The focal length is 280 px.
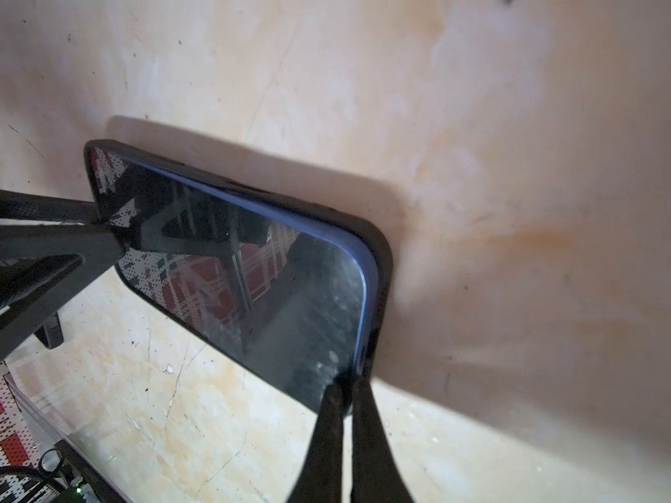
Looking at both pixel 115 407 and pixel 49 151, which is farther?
pixel 115 407

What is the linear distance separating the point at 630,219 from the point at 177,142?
0.137 metres

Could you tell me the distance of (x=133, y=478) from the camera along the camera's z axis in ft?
1.037

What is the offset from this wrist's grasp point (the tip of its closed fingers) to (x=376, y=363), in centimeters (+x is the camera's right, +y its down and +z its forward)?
(1.1, -1.2, 0.3)

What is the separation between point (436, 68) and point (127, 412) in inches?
13.02

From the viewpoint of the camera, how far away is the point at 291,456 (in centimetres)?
14.6

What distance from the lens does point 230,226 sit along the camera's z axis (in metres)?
0.094

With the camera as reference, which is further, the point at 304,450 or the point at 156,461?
the point at 156,461

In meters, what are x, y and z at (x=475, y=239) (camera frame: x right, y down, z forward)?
(0.035, -0.003, 0.068)

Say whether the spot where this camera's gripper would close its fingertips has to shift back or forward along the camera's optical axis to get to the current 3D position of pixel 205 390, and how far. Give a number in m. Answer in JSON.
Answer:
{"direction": "forward", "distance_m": 0.074}

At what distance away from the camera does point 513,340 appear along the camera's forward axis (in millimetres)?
72

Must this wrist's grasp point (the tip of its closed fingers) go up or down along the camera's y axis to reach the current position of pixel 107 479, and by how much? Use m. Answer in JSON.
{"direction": "down", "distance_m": 0.221}

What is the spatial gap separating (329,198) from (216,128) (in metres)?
0.048

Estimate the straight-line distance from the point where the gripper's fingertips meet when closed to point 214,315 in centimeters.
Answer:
6.2

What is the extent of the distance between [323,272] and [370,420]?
3.9 cm

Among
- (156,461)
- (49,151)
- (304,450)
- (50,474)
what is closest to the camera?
(304,450)

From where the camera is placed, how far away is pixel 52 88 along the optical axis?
14.4cm

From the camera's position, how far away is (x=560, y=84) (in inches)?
2.03

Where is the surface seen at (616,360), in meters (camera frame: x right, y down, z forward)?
(0.064, 0.023, 0.062)

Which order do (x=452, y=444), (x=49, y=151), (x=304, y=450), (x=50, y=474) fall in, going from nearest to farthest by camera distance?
(x=452, y=444) < (x=304, y=450) < (x=49, y=151) < (x=50, y=474)

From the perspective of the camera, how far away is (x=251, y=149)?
3.66 inches

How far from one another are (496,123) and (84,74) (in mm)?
166

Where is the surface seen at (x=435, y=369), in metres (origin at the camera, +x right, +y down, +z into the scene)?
(0.031, 0.034, 0.087)

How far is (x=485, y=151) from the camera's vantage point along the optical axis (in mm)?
61

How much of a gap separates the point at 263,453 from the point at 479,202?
0.165m

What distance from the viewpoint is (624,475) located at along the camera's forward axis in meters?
0.069

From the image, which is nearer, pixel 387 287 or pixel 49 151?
pixel 387 287
